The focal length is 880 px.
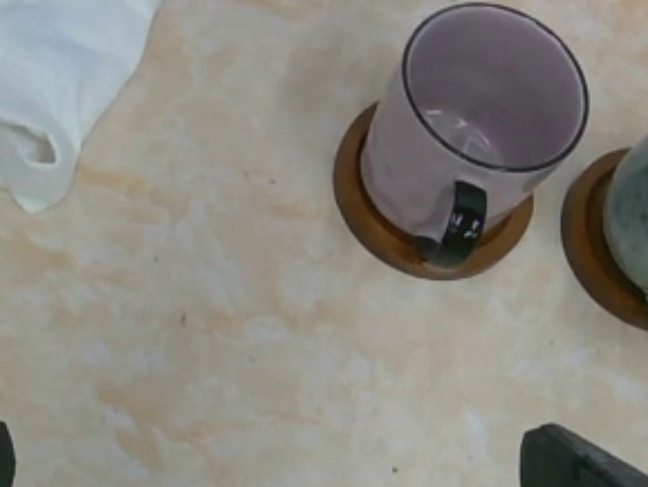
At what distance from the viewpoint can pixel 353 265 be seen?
0.46 metres

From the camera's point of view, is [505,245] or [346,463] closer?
[346,463]

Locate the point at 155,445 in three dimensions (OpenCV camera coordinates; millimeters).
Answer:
(-78, 94, 396)

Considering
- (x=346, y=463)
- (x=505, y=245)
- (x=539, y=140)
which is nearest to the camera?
(x=346, y=463)

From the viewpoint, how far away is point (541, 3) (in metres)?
0.56

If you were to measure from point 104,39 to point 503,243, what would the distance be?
0.775 ft

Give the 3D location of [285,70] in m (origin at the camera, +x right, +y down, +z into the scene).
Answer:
(-0.022, -0.095, 0.500)

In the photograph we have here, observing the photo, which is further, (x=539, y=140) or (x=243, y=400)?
(x=539, y=140)

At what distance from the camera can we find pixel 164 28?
0.49 metres

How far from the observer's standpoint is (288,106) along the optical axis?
0.49 m

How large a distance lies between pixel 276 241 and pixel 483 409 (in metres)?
0.14

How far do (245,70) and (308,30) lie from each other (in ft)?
0.16

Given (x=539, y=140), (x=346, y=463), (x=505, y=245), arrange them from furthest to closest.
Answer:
(x=505, y=245)
(x=539, y=140)
(x=346, y=463)

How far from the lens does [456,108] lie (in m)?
0.48

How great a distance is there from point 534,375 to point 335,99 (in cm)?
18.5

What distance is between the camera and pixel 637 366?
0.47 meters

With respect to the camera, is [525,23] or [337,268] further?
[337,268]

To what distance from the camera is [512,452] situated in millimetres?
435

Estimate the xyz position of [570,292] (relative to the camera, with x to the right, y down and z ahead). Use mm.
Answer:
(132, 27, 482)

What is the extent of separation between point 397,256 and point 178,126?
0.14 meters

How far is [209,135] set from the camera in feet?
1.55

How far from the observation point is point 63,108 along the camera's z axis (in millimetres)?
436

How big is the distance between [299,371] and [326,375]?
0.045 ft
